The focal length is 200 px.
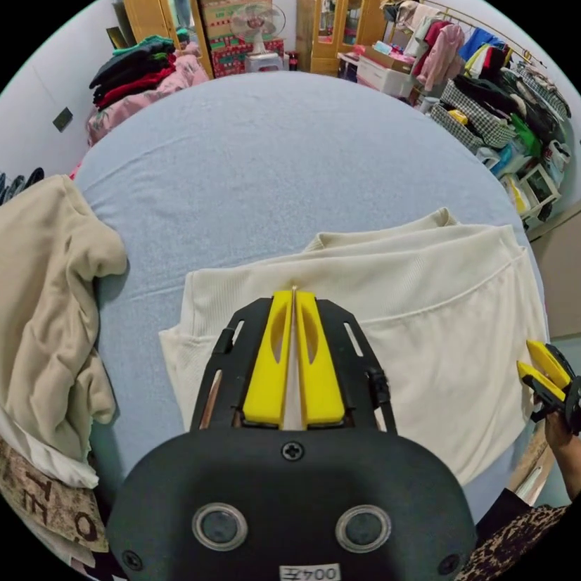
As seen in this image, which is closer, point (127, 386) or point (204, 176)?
point (127, 386)

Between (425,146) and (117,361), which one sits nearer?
(117,361)

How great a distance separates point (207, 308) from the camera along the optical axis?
0.638 feet

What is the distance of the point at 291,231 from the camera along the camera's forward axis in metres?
0.233

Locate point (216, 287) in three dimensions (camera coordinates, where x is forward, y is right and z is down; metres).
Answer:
(0.198, -0.077, -0.004)

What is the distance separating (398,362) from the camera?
0.187m

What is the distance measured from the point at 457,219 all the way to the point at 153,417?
1.711ft

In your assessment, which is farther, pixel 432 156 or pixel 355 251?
pixel 432 156

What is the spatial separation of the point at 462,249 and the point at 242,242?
0.299 metres

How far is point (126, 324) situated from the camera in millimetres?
205

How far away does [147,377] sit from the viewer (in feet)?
0.627

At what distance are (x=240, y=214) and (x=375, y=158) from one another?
235 mm

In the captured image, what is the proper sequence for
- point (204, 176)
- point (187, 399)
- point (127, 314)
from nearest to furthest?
point (187, 399), point (127, 314), point (204, 176)

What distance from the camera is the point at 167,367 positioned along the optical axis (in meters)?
0.182

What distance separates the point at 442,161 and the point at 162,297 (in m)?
0.532

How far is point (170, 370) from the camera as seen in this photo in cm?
18.0

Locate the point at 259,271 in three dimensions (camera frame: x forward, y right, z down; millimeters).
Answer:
(202, -32, -20)

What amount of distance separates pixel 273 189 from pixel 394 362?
0.850 ft

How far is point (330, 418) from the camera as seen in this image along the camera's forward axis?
0.059 meters

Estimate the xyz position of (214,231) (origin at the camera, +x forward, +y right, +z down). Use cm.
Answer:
(23.3, -9.5, -7.4)

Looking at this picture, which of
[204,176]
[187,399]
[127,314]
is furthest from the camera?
[204,176]

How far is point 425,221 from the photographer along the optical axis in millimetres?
227

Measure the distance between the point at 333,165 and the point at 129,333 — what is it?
1.204 ft
